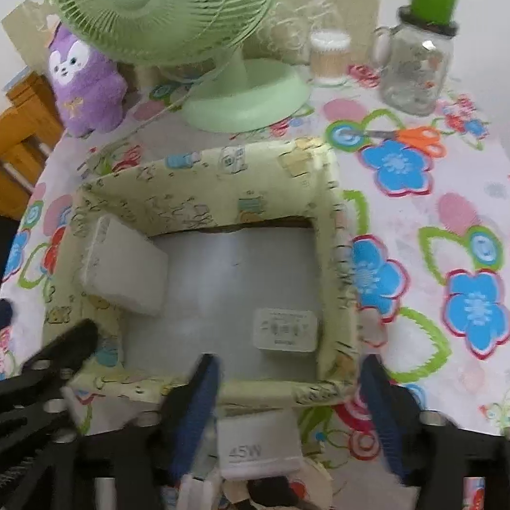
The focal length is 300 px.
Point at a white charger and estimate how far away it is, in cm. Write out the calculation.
Pixel: (286, 328)
Edge pixels: (253, 328), (318, 332)
Size in the image = sqrt((318 - 253)**2 + (332 - 328)**2) = 65 px
Actual size ~ 4.1 cm
Depth = focal length * actual size / size in the image = 300 * 4.1 / 65 = 18.9 cm
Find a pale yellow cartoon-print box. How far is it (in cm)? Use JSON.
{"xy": [213, 167], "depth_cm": 18.7}
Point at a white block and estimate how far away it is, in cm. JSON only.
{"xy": [124, 268], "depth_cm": 19.6}
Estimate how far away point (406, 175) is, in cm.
28.6
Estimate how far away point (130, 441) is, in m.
0.064
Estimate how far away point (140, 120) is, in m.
0.357
